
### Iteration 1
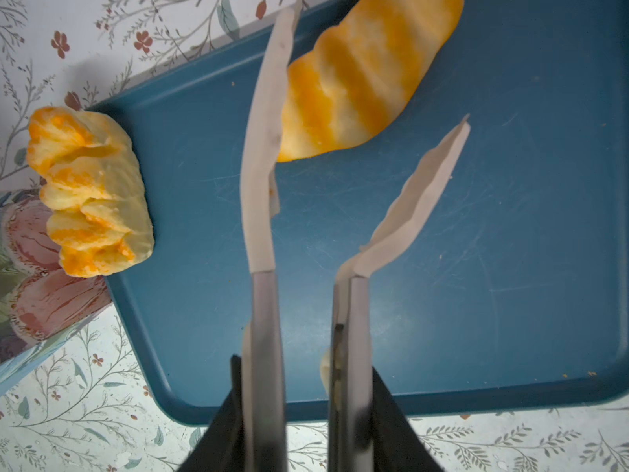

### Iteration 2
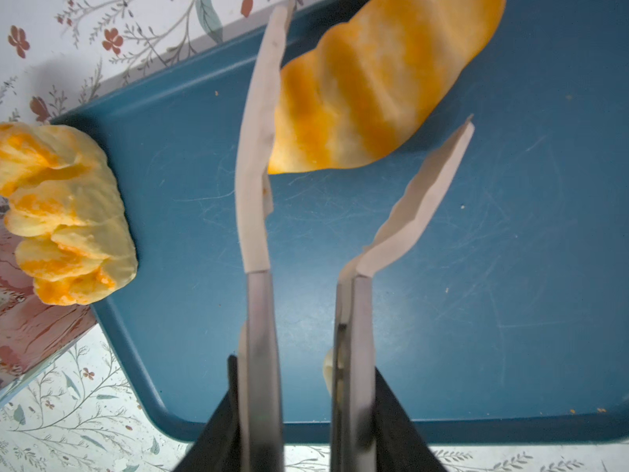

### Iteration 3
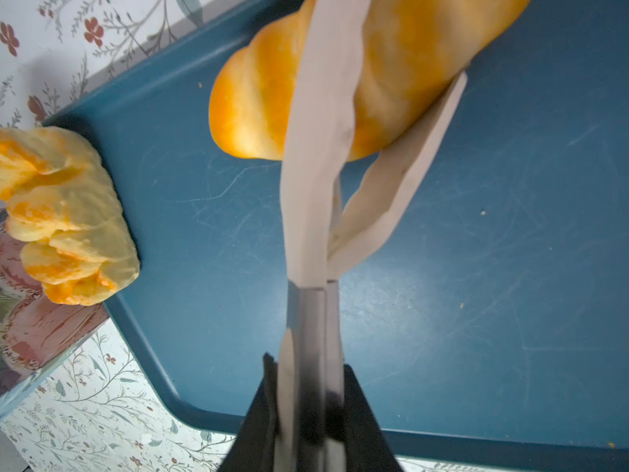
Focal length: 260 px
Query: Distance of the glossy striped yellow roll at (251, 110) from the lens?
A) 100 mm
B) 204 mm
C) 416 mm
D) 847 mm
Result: A) 100 mm
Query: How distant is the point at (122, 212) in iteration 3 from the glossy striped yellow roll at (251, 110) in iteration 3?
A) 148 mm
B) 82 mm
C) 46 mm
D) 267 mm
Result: A) 148 mm
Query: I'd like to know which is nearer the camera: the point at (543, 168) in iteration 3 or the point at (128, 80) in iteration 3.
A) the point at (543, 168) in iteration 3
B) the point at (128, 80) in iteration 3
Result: A) the point at (543, 168) in iteration 3
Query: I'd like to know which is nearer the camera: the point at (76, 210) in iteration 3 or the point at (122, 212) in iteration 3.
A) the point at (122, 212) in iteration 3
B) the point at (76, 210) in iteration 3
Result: B) the point at (76, 210) in iteration 3
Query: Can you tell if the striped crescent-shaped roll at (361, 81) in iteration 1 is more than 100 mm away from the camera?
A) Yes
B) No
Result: A) Yes
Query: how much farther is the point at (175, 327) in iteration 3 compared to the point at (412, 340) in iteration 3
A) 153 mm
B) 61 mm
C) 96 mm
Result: B) 61 mm
